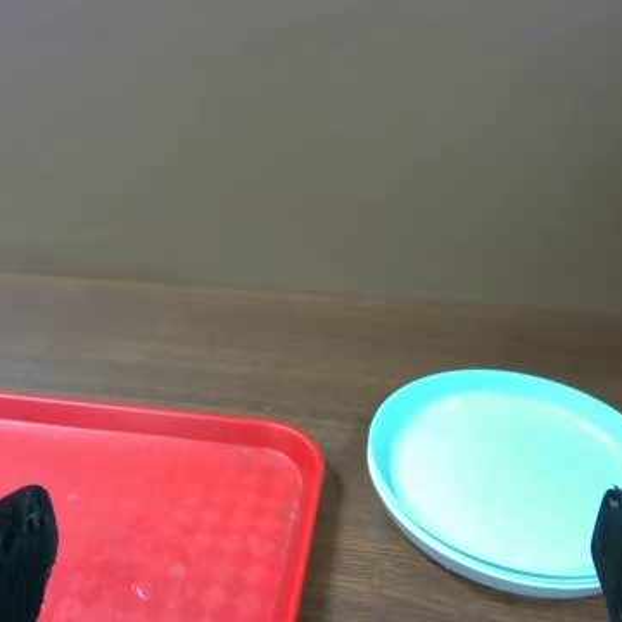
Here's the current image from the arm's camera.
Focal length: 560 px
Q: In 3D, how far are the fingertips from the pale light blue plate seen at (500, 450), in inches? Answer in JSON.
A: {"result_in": 12.6}
